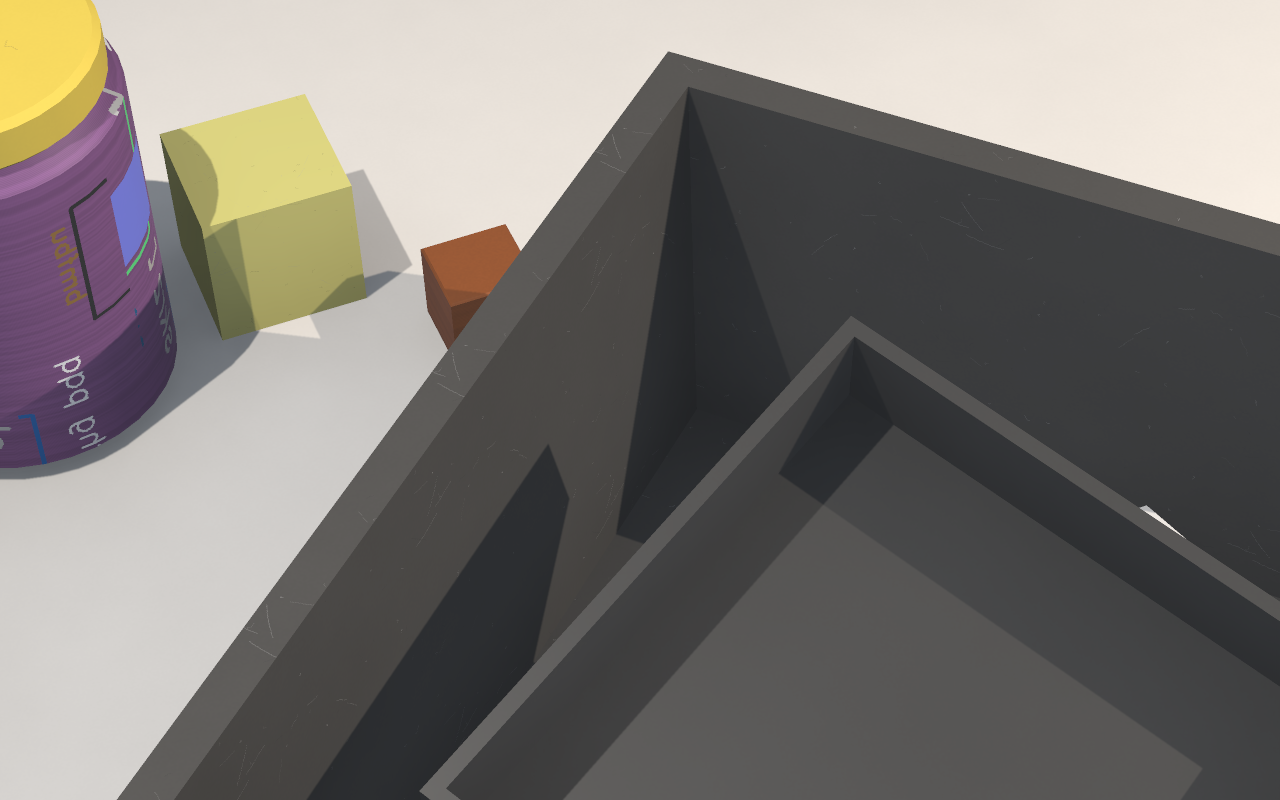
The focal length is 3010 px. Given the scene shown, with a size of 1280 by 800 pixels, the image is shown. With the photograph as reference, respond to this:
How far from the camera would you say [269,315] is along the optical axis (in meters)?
0.873

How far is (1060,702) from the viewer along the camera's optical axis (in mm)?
683

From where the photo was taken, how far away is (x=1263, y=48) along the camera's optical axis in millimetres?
949

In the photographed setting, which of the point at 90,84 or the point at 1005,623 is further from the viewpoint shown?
the point at 90,84

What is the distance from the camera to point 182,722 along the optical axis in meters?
0.623

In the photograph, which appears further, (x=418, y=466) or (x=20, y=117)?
(x=20, y=117)

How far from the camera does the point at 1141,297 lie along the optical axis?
738 mm

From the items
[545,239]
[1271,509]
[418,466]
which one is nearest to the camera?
[418,466]

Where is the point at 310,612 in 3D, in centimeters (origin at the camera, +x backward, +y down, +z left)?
(-64.3, 4.5, 7.0)

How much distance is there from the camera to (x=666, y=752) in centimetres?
67.8

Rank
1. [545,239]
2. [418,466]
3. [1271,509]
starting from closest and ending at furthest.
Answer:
[418,466], [545,239], [1271,509]

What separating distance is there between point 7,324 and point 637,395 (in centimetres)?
16.7

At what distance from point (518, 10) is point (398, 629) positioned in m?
0.336

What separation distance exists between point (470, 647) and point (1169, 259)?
19.4 centimetres

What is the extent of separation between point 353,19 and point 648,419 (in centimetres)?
23.0

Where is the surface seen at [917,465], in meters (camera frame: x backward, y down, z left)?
(-0.714, 0.016, -0.066)

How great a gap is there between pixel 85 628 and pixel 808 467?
0.210 meters

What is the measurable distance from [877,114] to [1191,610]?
150 millimetres

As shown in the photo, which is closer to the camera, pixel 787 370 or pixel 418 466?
pixel 418 466

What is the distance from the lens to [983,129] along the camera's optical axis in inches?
36.47

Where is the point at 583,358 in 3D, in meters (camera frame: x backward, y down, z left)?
(-0.749, -0.010, 0.014)

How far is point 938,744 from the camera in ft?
2.224

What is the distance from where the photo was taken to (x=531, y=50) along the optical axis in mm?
960
